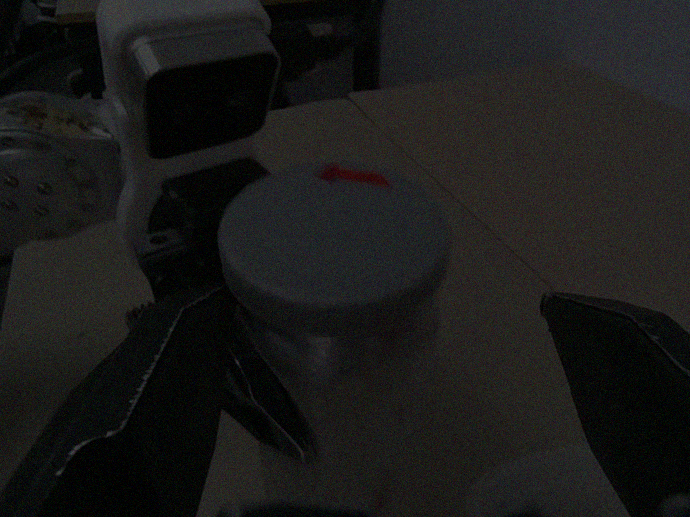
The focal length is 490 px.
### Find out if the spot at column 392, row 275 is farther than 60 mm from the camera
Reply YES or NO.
YES

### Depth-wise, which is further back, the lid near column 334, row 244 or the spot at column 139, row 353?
The lid near column 334, row 244

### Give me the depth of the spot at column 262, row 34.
About 142 mm

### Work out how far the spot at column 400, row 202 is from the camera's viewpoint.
About 106 mm

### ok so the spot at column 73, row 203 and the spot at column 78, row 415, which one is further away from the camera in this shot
The spot at column 73, row 203

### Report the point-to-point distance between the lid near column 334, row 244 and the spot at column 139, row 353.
About 40 mm

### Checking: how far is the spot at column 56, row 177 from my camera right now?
About 203 mm

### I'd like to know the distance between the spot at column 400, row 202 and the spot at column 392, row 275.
About 24 mm

